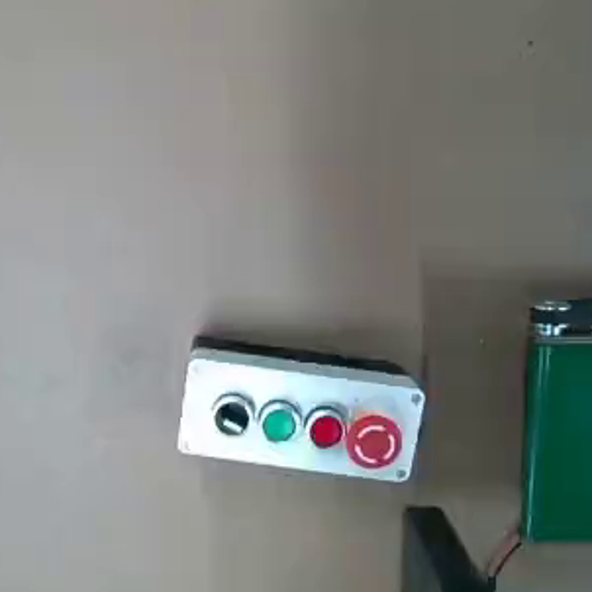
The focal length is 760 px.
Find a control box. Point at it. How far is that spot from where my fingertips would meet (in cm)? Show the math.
Where the fingertips would meet: at (184, 518), depth ≈ 15.6 cm
Control box: at (293, 408), depth ≈ 53.6 cm
Ahead = object depth - fingertip depth = 53.6 - 15.6 = 38.0 cm
Right of the fingertips ≈ 5.6 cm
Down from the fingertips ≈ 4.6 cm
Distance = √(ahead² + right² + down²) = √(38.0² + 5.6² + 4.6²) = 38.7 cm
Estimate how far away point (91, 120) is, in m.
0.574
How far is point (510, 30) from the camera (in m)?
0.565
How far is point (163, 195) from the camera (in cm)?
58.3
